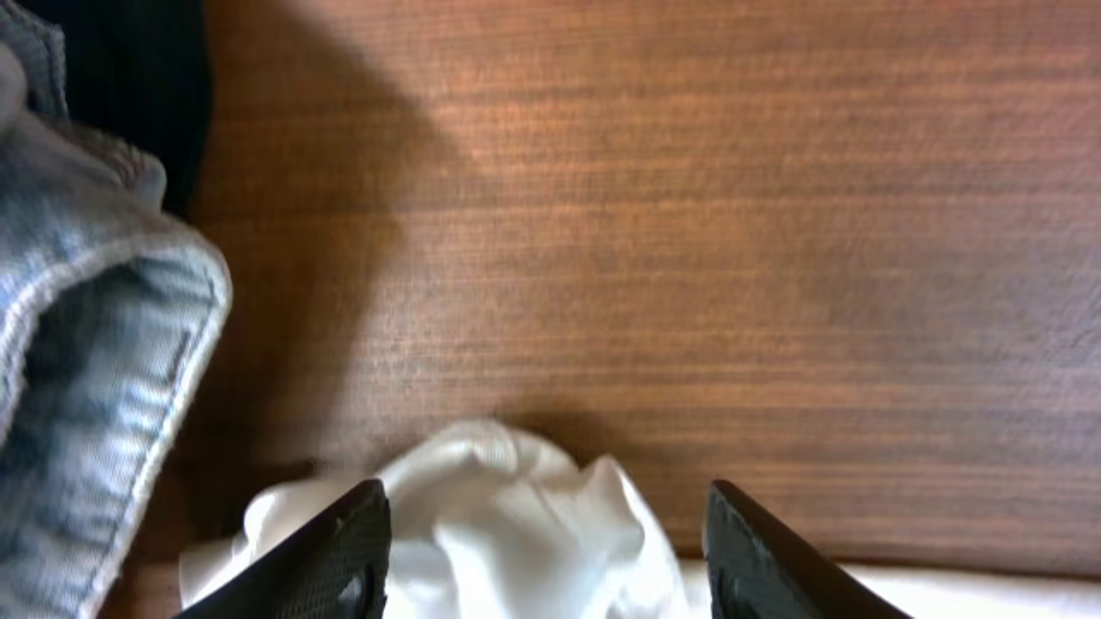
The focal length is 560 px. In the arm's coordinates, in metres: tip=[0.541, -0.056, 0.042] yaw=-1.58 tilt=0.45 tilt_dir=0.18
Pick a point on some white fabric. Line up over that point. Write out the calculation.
White fabric: pixel (528, 535)
Where the gripper would land: (565, 439)
Gap right in the image ≈ -0.008 m
Gap up in the image ≈ -0.021 m
Image right, in the arm's axes = (cos(yaw), sin(yaw)) = (cos(-1.58), sin(-1.58)) = (-0.009, -1.000)
Image up, in the arm's axes = (-sin(yaw), cos(yaw)) = (1.000, -0.009)
Move = gap right × image right + gap up × image up = -0.008 × (-0.009, -1.000) + (-0.021) × (1.000, -0.009) = (-0.021, 0.008) m
New position = tip + move = (0.541, -0.056) + (-0.021, 0.008) = (0.520, -0.048) m
Length of the move = √((-0.021)² + 0.008²) = 0.022 m
Lined up to begin with (within 0.02 m)? 0.022 ≥ 0.02, so no
